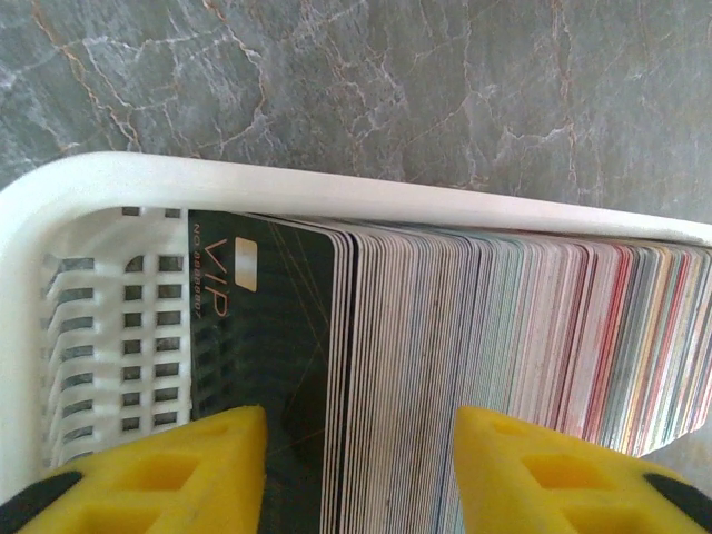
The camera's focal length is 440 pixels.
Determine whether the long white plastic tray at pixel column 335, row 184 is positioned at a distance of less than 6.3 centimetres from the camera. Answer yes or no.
no
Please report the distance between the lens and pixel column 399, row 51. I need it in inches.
5.4 inches
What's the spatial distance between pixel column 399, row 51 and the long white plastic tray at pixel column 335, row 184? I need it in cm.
7.2 centimetres
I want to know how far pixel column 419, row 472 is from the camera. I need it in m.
0.099 metres
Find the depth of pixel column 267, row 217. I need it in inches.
3.4 inches
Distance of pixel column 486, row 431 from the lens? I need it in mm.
77 millimetres
